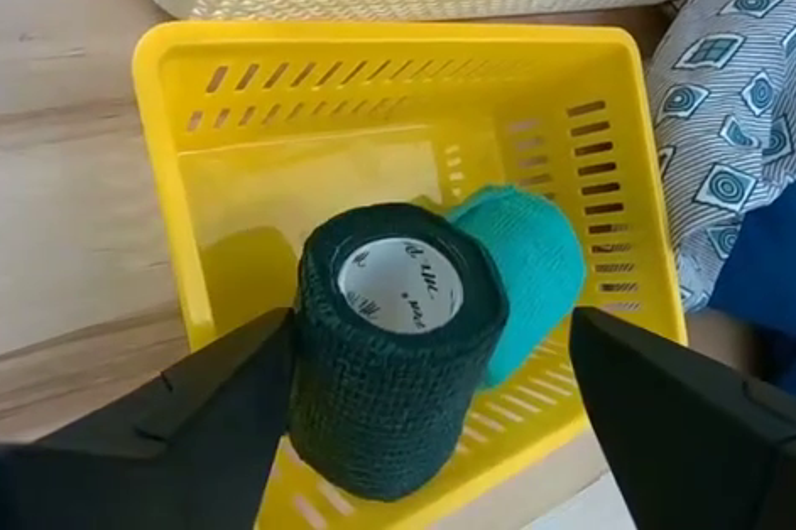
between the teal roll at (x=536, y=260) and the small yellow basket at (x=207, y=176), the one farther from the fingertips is the small yellow basket.
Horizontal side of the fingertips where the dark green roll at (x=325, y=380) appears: left
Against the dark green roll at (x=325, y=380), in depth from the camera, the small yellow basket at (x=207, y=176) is farther.
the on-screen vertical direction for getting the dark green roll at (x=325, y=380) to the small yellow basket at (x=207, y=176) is up
